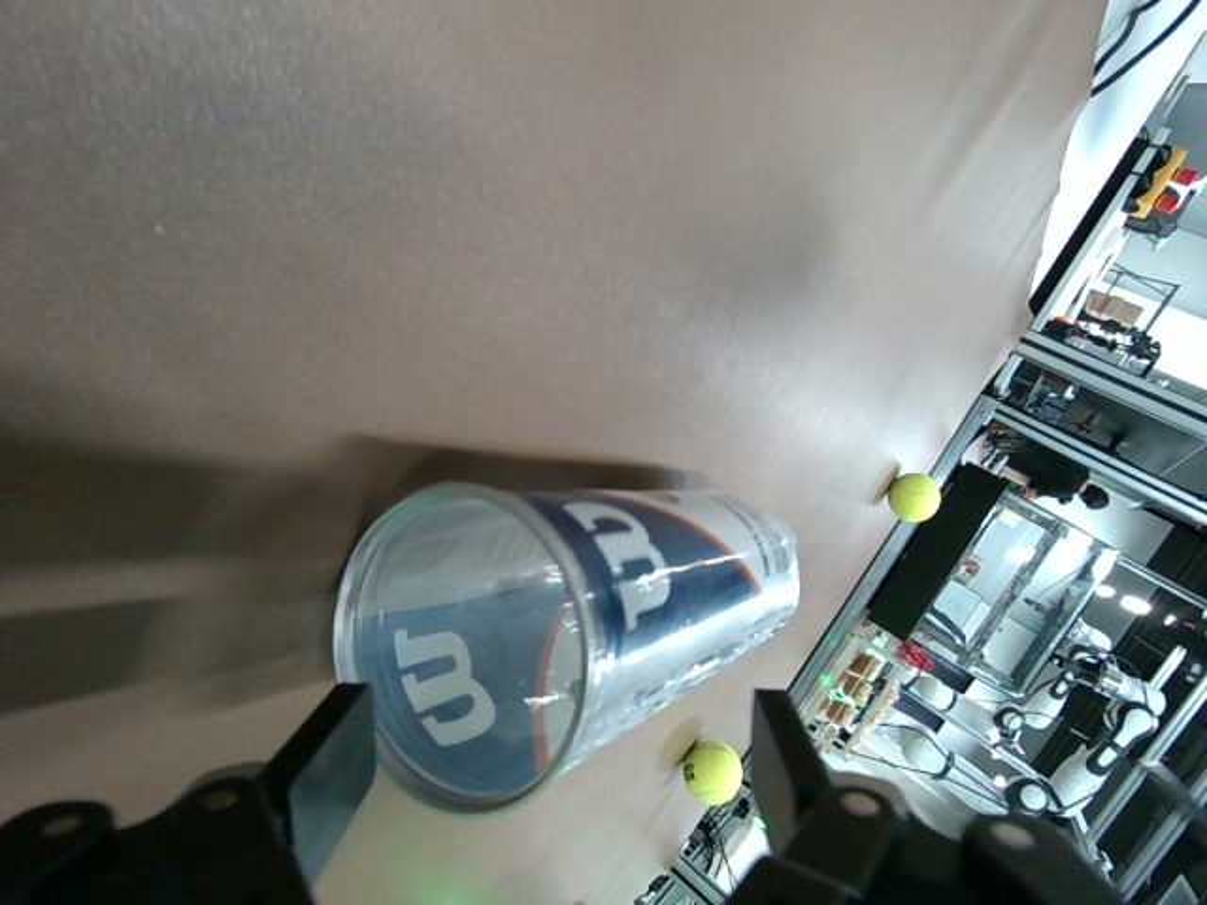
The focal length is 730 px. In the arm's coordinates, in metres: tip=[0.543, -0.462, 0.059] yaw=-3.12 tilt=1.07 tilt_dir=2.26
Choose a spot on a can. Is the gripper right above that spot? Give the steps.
Can: at (517, 626)
Spot straight below the gripper: (563, 736)
Gap right in the picture ≈ 0.018 m, ignoring height (the point only appears left of the landing spot because of the viewpoint)
Gap up in the picture ≈ -0.017 m, ignoring height (the point only appears above the landing spot because of the viewpoint)
Picture right, in the arm's axes = (cos(yaw), sin(yaw)) = (cos(-3.12), sin(-3.12)) = (-1.000, -0.022)
Picture up, in the arm's axes = (-sin(yaw), cos(yaw)) = (0.022, -1.000)
Move = gap right * picture right + gap up * picture up = 0.018 * (-1.000, -0.022) + (-0.017) * (0.022, -1.000) = (-0.018, 0.017) m
Goal = tip + move = (0.543, -0.462) + (-0.018, 0.017) = (0.525, -0.445) m
Distance to move = sqrt((-0.018)^2 + 0.017^2) = 0.025 m
Lined up (within 0.02 m)? 0.025 >= 0.02, so no
